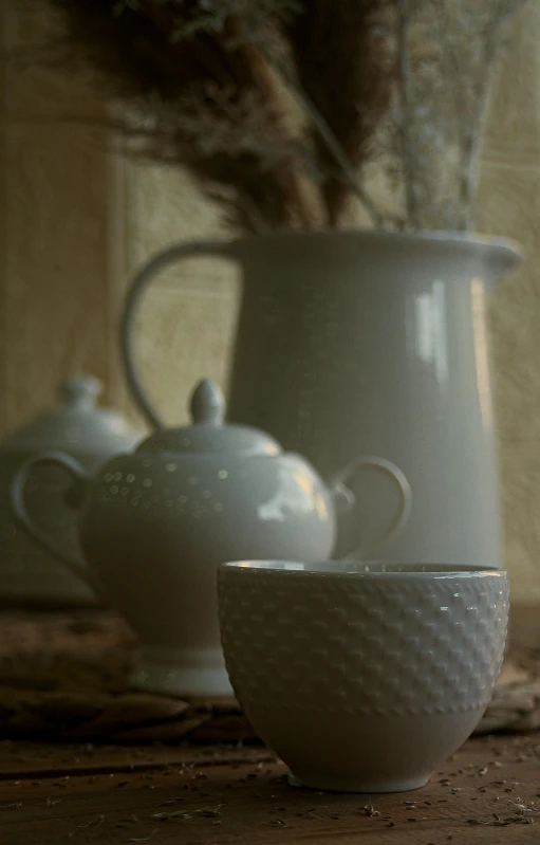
* **true width of the textured dotted cup at <362, 664>:** 0.094 m
* **the white pitcher est. width:** 0.201 m
* **max dimension of the jar lid at <210, 430>:** 0.061 m
* **length of the pitcher rim at <395, 239>:** 0.141 m
* **the white sugar bowl at <192, 530> width (real):** 0.135 m
* **farther from lens, the white sugar bowl at <192, 530> or the textured dotted cup at <362, 664>:** the white sugar bowl
* **the jar lid at <210, 430> range from camera:** 0.767 m
